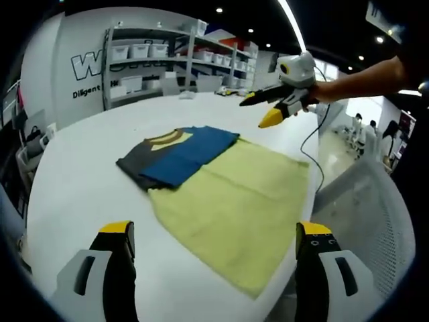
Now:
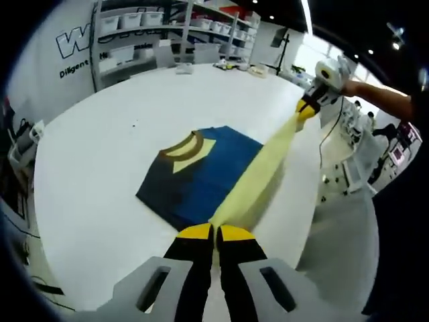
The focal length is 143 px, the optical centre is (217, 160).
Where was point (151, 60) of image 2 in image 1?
[157, 90]
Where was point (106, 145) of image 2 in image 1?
[109, 142]
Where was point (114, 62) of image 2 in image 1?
[124, 90]
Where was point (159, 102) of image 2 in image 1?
[160, 116]
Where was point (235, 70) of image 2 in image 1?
[234, 95]
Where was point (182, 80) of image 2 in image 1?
[183, 102]
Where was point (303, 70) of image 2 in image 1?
hidden
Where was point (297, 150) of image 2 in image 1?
[291, 147]
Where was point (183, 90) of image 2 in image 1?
[183, 109]
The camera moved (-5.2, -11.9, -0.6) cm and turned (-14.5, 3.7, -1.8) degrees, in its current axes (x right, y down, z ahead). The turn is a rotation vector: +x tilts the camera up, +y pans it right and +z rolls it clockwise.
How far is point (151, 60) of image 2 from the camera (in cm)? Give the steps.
In image 1: (157, 90)
Lens distortion: too large to triangulate
Depth by eye ~ 158.4 cm
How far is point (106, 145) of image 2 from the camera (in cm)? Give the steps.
In image 1: (109, 142)
Lens distortion: too large to triangulate
Depth by eye ~ 32.8 cm
